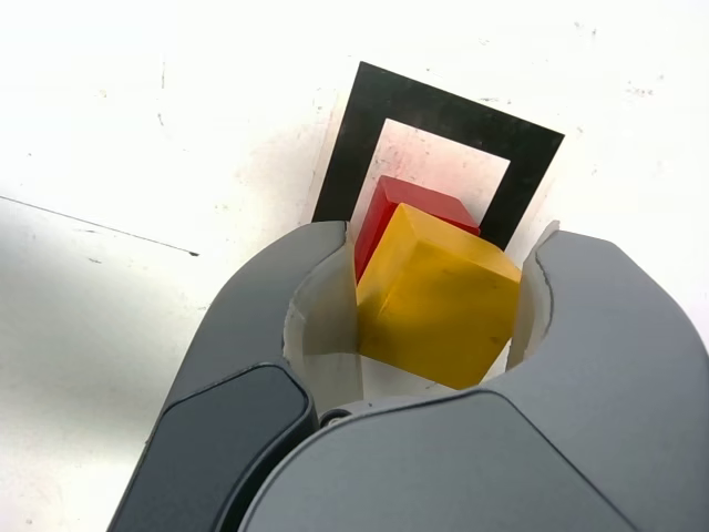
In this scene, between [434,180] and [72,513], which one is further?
[72,513]

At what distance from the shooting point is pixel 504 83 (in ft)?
0.606

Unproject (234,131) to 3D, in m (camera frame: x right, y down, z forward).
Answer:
(-0.052, -0.061, 0.193)

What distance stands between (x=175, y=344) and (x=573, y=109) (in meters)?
0.235

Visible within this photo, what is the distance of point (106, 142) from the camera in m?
0.195

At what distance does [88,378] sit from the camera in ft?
0.845

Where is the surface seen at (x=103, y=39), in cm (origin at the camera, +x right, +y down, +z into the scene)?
(-10.2, -9.4, 17.7)

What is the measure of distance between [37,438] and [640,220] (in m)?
0.381

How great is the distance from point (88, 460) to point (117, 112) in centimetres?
23.5

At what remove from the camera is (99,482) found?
0.300m

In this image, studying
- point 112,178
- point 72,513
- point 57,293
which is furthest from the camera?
point 72,513

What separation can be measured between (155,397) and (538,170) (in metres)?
0.251

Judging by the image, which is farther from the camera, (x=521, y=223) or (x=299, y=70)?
(x=521, y=223)

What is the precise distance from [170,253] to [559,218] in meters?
0.196

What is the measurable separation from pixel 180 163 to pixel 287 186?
1.99 inches

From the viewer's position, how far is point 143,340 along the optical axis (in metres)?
0.245

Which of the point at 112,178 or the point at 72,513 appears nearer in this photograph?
the point at 112,178

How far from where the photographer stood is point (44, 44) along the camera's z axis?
0.178 meters

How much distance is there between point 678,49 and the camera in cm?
17.9

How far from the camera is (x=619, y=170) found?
0.660 feet

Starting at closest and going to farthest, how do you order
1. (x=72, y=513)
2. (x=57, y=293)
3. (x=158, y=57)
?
1. (x=158, y=57)
2. (x=57, y=293)
3. (x=72, y=513)

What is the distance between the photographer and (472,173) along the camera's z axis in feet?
0.664

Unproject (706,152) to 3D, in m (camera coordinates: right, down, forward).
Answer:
(0.164, -0.053, 0.197)
